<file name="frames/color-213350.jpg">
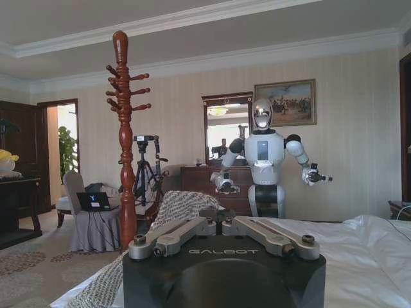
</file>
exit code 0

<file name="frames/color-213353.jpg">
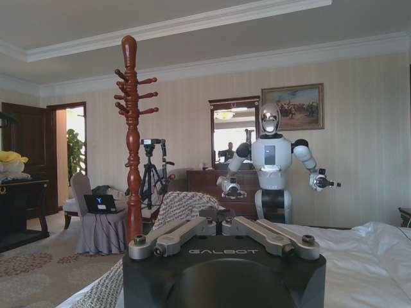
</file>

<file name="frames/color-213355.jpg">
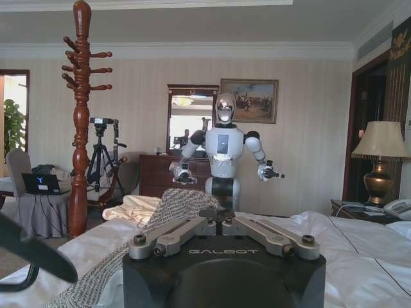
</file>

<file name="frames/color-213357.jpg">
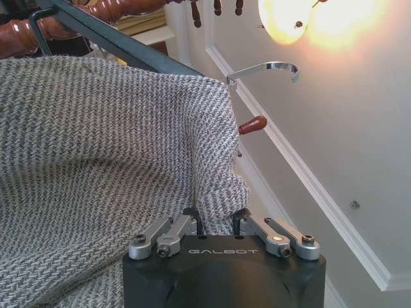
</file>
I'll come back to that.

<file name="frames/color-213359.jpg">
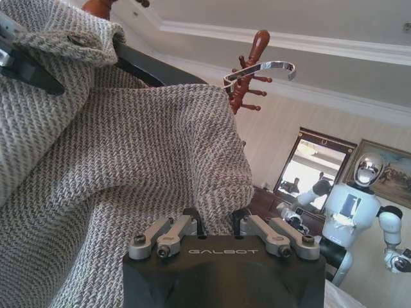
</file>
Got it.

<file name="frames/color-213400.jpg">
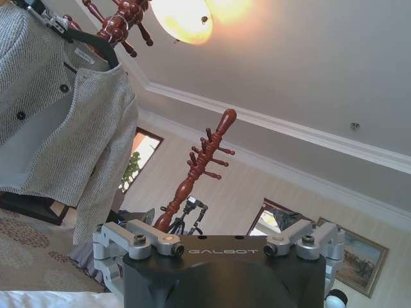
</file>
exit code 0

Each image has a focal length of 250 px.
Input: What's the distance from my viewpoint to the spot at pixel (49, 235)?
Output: 297 cm.
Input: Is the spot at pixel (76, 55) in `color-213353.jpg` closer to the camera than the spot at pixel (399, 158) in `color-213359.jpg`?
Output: No.
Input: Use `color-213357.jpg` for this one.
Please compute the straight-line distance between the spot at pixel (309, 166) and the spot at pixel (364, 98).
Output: 115 cm.
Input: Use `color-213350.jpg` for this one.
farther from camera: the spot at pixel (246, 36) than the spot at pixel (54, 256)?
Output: Yes.
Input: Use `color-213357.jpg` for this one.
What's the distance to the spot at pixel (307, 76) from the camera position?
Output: 233 cm.
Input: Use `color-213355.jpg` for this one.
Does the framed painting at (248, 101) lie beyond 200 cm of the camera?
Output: Yes.
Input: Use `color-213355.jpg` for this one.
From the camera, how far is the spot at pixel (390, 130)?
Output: 203 cm.
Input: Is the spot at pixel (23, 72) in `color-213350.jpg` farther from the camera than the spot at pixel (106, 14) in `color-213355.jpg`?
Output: Yes.
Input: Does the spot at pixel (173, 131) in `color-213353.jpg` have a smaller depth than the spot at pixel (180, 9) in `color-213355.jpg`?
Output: No.
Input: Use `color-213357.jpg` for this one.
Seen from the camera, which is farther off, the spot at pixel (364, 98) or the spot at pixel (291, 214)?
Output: The spot at pixel (291, 214).
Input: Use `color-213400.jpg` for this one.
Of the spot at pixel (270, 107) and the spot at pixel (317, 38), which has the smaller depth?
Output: The spot at pixel (317, 38).
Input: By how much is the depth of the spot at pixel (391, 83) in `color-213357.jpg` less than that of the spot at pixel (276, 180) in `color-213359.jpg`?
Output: 198 cm.
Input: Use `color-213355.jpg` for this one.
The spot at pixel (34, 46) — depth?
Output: 399 cm.
